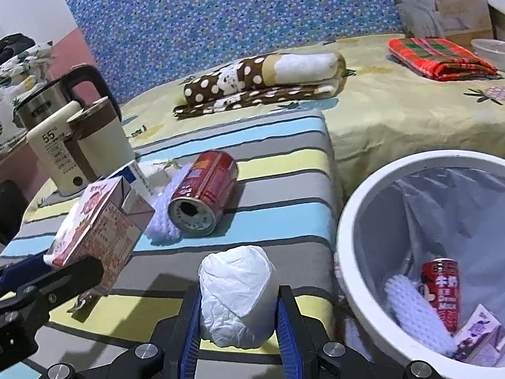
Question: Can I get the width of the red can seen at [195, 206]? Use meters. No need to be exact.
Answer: About 0.05 m.

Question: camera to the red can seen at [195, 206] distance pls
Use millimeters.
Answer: Close to 263 mm.

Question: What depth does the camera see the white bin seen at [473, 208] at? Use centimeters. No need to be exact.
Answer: 24 cm from the camera.

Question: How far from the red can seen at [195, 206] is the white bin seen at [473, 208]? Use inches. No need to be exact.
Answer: About 12 in apart.

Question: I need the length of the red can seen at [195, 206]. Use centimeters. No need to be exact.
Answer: close to 9 cm

